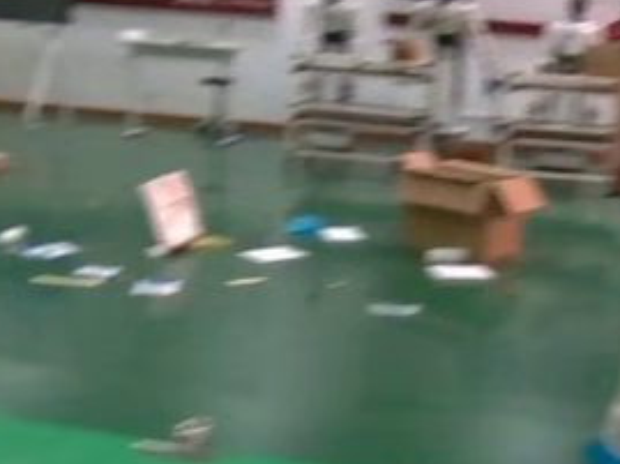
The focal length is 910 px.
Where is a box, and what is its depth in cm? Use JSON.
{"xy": [462, 204], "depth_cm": 433.8}
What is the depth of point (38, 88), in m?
6.966
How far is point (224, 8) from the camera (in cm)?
676.0
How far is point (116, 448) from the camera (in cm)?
80.3
